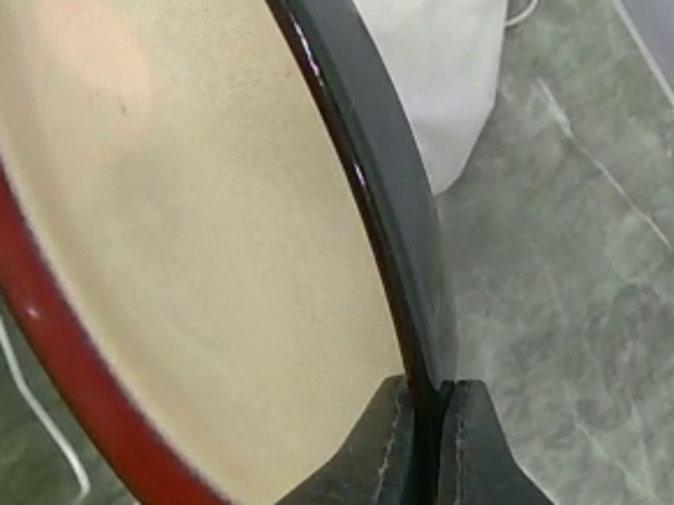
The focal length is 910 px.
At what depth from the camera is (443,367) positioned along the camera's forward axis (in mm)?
134

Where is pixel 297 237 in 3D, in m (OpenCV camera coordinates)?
(-0.007, -0.003, 0.175)

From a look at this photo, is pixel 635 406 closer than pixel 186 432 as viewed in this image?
No

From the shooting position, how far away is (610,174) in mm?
431

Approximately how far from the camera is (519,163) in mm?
427

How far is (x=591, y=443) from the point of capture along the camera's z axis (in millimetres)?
401

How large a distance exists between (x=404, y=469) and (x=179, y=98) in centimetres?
10.5

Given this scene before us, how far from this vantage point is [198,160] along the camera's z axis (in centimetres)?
19.0

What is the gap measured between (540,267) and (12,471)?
239mm

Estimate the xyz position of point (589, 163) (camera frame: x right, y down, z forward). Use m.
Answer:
(0.122, -0.043, 0.431)

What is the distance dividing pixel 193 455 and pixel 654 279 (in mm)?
259

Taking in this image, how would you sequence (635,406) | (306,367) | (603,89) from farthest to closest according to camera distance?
(603,89)
(635,406)
(306,367)

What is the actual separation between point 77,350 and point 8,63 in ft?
0.258

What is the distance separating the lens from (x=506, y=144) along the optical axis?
1.403 ft

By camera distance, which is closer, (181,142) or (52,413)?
(181,142)

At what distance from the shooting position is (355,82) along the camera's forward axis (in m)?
0.117

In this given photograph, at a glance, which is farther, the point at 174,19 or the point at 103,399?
the point at 103,399

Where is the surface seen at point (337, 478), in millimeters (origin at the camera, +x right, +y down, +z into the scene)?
(0, 25, 100)

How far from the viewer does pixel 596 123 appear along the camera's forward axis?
436 millimetres

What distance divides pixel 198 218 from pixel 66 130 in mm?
47

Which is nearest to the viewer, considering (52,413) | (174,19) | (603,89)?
(174,19)

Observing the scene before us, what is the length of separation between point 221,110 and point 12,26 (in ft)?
0.234

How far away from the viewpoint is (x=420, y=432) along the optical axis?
12.0 centimetres
